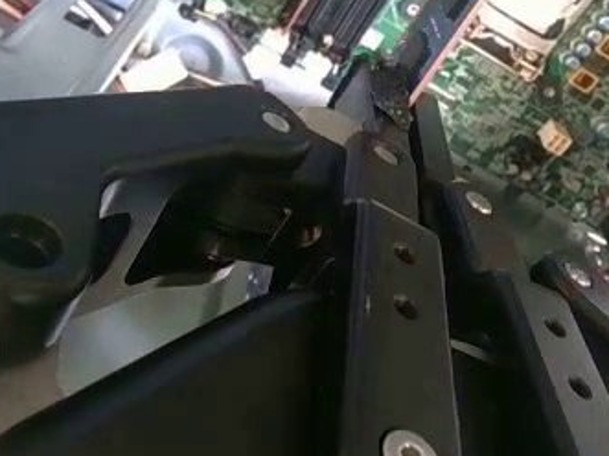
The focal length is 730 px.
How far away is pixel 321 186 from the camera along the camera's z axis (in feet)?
0.37

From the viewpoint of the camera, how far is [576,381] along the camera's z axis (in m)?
0.09

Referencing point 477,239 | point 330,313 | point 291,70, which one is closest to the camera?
point 330,313

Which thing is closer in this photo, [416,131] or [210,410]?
[210,410]

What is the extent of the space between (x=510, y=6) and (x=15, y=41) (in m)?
0.19

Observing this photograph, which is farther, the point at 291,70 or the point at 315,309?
the point at 291,70

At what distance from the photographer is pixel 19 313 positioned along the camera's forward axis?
0.07m

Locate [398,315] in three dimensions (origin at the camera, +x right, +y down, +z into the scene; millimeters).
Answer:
(11, 10, 82)

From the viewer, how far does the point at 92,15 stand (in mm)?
300

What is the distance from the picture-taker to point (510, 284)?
99mm

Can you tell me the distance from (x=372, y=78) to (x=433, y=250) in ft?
0.21

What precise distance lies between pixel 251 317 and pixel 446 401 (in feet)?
0.08

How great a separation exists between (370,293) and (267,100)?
0.150 ft

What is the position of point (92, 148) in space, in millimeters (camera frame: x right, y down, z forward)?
(-25, -10, 87)

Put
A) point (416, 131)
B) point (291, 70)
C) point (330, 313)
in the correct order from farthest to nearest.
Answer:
point (291, 70), point (416, 131), point (330, 313)

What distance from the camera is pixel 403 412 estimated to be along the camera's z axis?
0.07 metres

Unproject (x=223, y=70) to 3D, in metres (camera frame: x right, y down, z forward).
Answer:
(-0.038, -0.074, 0.340)

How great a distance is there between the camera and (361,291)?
0.272 feet

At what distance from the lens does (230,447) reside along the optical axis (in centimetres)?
6.7

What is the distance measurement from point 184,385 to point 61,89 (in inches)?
7.23

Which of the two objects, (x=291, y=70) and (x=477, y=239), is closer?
(x=477, y=239)

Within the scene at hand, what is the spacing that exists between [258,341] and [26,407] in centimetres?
2.3

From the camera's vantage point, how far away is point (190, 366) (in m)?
0.07
